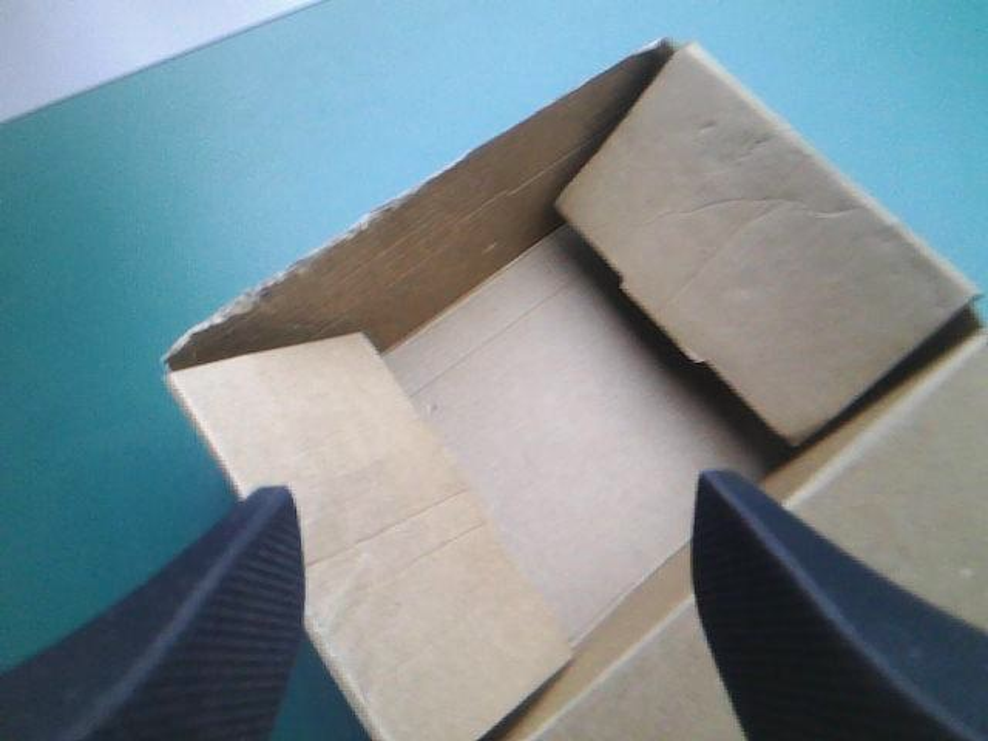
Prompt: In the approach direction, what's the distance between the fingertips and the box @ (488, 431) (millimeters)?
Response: Approximately 257 mm.

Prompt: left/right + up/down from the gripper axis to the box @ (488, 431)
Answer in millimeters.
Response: 1 mm to the right, then 120 mm down.

